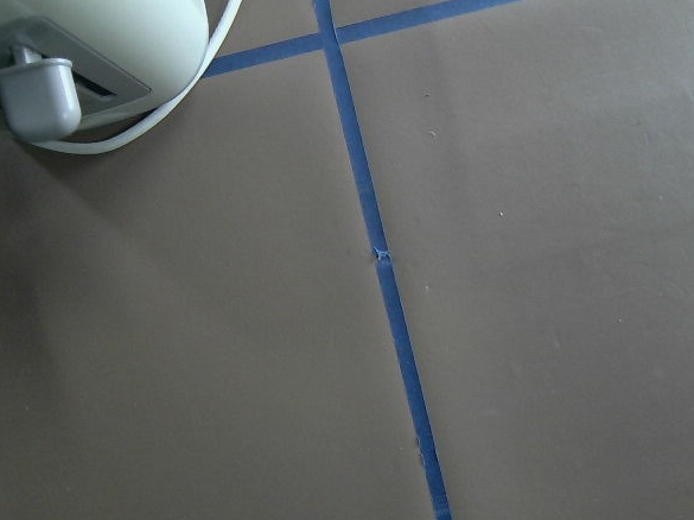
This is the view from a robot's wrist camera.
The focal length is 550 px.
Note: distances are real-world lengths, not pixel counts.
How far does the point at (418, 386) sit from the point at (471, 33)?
Around 9 inches
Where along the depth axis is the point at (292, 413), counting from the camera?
Around 14 inches
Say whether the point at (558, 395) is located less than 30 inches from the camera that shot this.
Yes
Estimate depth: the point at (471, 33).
Around 13 inches
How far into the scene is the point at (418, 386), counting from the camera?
Around 13 inches
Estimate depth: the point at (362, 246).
Around 13 inches
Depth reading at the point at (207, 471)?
Around 14 inches
